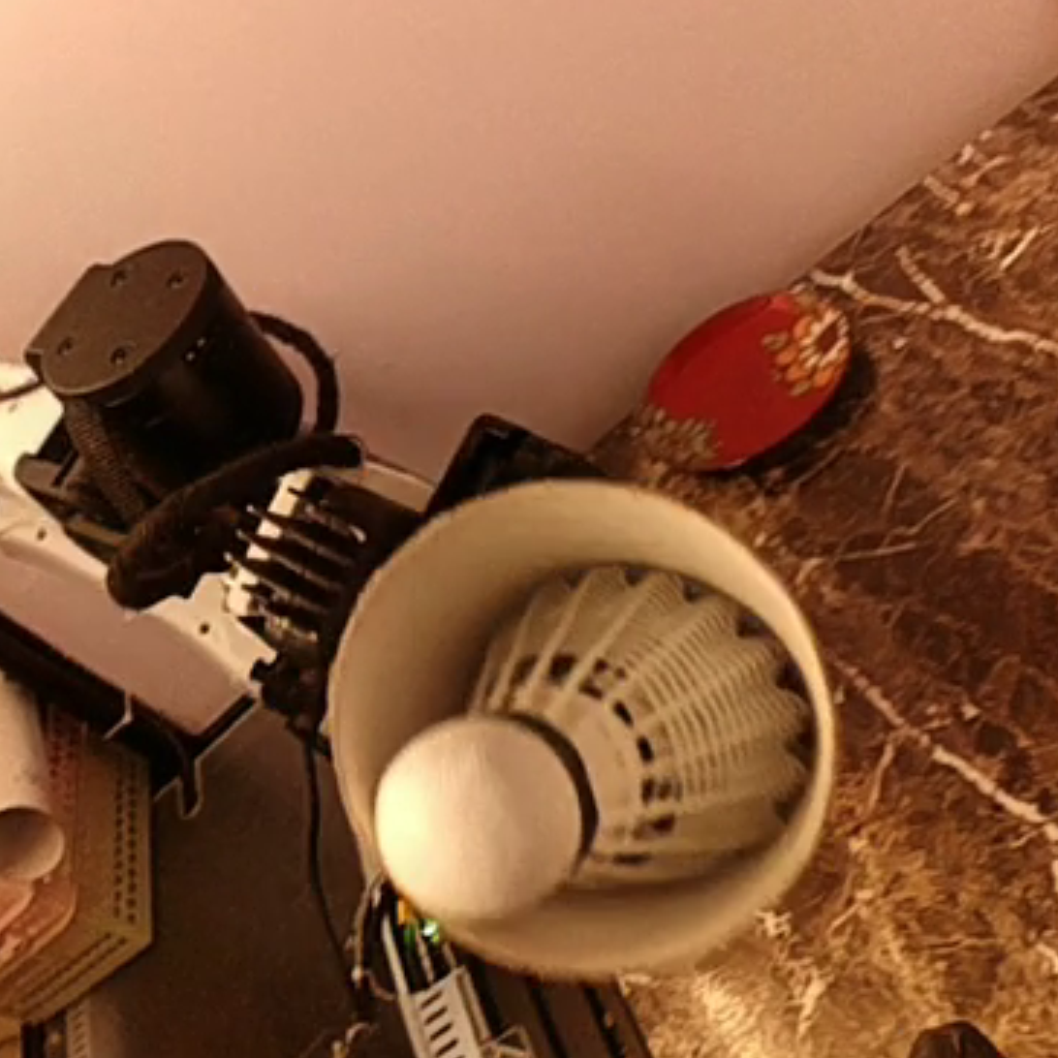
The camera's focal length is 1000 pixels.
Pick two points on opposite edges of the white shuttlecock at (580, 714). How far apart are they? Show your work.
Physical size ≈ 4.6 cm
Edges: (551, 582), (617, 883)
Size in the image = √((617 - 551)² + (883 - 582)²) = 308 px
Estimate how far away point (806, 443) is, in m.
0.612
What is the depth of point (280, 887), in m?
0.639
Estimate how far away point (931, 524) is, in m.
0.526
